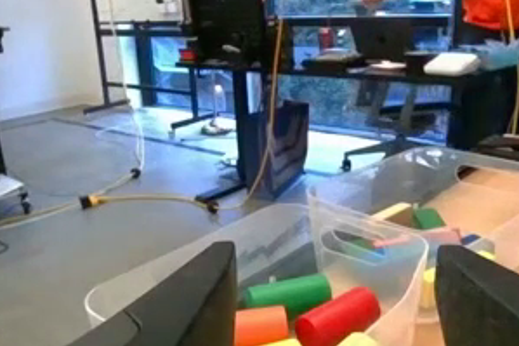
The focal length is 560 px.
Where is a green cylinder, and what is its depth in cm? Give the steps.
Location: (299, 292)
Endpoints: (249, 307), (330, 291)
Size in the image = sqrt((330 - 249)**2 + (307 - 291)**2) = 83 px
Real size ~ 6.1 cm
Depth = focal length * real size / size in the image = 560 * 6.1 / 83 = 41.2 cm
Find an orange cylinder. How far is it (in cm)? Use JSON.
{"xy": [261, 322], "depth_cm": 37.8}
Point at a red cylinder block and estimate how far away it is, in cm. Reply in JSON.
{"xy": [342, 317], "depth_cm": 38.5}
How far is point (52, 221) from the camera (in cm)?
289.1
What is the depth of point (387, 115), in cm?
307.7
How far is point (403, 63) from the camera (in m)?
2.238
